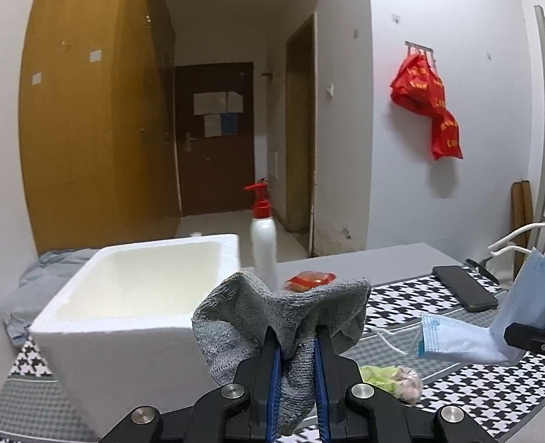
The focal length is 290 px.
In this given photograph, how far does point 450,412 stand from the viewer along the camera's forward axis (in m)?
0.05

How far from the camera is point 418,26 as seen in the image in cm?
125.1

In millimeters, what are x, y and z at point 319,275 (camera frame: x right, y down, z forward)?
(85, 97, 521)

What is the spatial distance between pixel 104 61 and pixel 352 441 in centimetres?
159.8

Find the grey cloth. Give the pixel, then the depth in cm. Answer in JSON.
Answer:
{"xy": [280, 313], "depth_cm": 10.5}

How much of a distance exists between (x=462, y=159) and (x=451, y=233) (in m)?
0.49

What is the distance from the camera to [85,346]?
16.2 cm

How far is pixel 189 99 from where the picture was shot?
3.55 meters

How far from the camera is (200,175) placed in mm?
3853

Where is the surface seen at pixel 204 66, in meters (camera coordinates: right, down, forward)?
(-0.924, -2.083, 3.465)

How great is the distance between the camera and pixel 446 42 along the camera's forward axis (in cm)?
130.3

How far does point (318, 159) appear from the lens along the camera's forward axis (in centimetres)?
215.8

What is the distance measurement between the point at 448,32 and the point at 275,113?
7.424ft

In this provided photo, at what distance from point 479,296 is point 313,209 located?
6.324ft

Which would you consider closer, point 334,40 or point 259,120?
point 334,40

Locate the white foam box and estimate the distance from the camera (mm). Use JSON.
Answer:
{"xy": [141, 289], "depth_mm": 322}

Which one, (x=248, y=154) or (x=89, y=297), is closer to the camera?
(x=89, y=297)

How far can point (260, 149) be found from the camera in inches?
154.99
